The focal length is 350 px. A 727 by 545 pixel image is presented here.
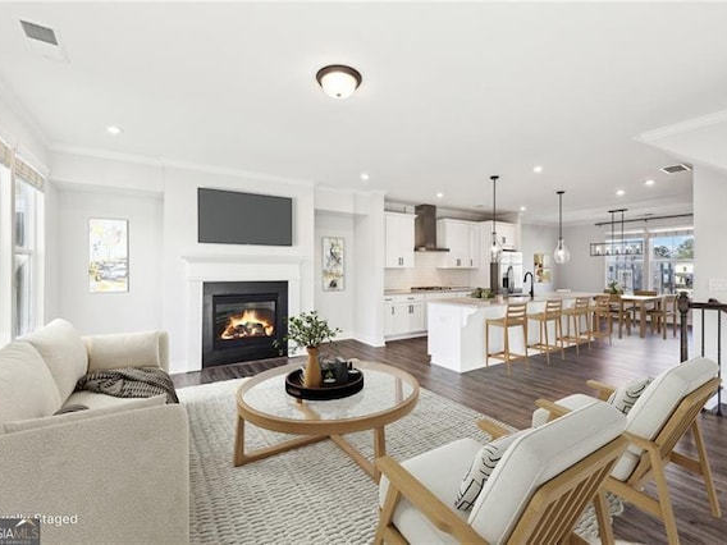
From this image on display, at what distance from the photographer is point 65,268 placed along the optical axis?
450 centimetres

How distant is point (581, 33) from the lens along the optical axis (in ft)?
6.61

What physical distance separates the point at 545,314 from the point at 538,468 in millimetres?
4549

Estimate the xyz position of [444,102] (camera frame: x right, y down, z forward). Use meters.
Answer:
(0.68, -1.41, 2.90)

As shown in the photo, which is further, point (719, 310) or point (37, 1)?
point (719, 310)

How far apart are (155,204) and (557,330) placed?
21.0 feet

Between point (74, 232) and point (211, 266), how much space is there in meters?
1.71

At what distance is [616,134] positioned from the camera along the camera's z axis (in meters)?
3.54

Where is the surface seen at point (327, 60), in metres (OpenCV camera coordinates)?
(-0.24, -1.40, 2.32)

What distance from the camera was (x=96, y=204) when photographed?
4683mm

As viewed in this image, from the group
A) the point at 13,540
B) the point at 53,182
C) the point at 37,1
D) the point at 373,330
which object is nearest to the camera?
the point at 13,540

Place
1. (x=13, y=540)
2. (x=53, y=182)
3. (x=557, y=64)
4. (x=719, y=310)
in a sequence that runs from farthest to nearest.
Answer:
(x=53, y=182), (x=719, y=310), (x=557, y=64), (x=13, y=540)

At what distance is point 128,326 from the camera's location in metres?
4.89

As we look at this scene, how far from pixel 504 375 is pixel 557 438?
3.64m

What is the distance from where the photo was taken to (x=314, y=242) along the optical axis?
240 inches

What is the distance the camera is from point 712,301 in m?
3.35

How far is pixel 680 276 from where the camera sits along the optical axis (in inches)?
325

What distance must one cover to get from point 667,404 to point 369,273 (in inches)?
201

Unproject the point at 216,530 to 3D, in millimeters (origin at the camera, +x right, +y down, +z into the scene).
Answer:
(-760, 1342, 1838)

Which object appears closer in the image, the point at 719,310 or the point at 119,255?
the point at 719,310

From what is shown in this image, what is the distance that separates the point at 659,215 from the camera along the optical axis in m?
8.18

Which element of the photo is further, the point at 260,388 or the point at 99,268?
the point at 99,268

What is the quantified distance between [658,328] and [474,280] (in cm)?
389
